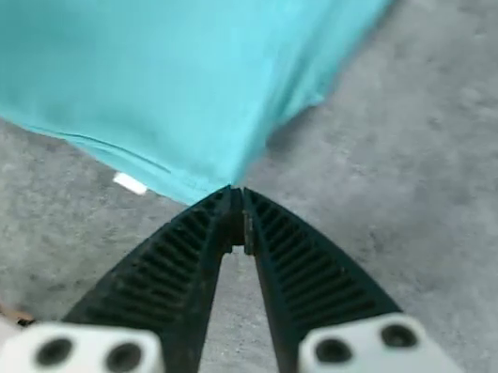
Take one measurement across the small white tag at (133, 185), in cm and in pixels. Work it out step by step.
Actual size ~ 1.8 cm
Edge pixels: (114, 175), (145, 192)
Size in pixels = sqrt((145 - 114)**2 + (192 - 175)**2) = 35 px
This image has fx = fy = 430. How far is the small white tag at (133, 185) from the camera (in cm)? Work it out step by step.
Depth = focal length * actual size / size in pixels = 430 * 1.8 / 35 = 22.1 cm
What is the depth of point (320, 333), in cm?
7.7
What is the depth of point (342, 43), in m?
0.188
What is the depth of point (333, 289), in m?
0.091
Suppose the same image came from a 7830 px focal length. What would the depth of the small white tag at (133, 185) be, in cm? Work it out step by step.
Depth = focal length * actual size / size in pixels = 7830 * 1.8 / 35 = 402.7 cm
